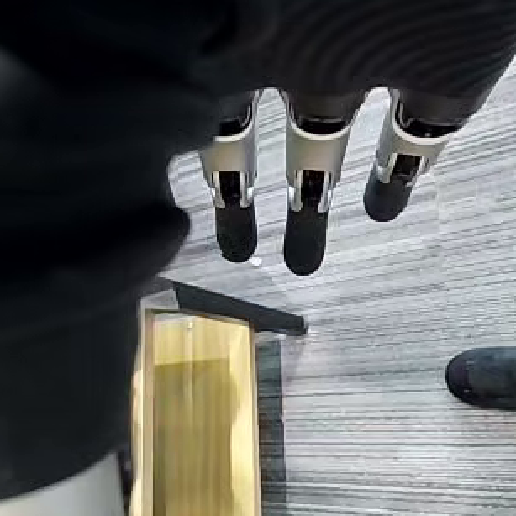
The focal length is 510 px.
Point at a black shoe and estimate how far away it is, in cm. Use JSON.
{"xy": [515, 377], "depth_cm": 50.2}
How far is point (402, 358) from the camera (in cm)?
59.1
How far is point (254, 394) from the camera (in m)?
0.589
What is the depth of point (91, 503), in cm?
6.3
